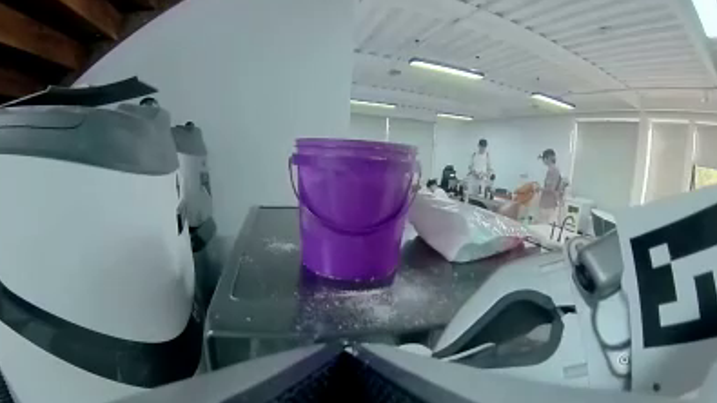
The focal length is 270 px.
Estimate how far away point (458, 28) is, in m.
2.594
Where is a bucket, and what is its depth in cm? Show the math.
Location: (353, 209)
Endpoints: (300, 209), (405, 217)
Size in the image = √((405 - 300)² + (217 - 209)²) = 105 px
Actual size ≈ 12.6 cm
Distance = focal length × actual size / size in the image = 270 × 12.6 / 105 = 32.4 cm
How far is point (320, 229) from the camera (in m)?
0.319
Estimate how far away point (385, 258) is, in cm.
33.2
